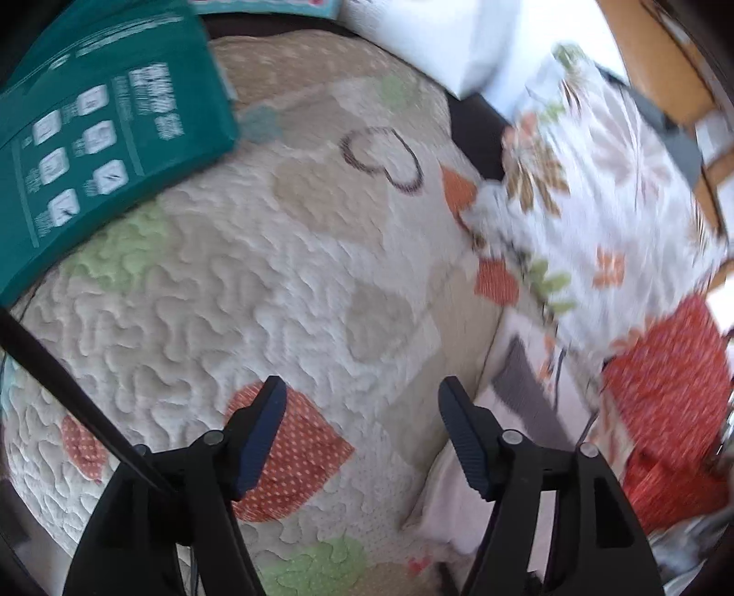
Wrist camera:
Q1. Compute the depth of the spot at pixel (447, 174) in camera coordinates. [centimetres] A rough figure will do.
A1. I'd say 35 centimetres.

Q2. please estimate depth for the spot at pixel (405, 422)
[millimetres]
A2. The depth is 211 millimetres.

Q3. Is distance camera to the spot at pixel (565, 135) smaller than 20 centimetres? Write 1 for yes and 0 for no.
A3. 0

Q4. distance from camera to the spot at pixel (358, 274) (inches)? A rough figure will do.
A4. I'd estimate 9 inches.

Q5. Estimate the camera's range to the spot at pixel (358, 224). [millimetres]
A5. Roughly 246 millimetres from the viewpoint.

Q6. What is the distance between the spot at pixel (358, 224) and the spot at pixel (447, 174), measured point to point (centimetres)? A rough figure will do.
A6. About 20 centimetres apart.

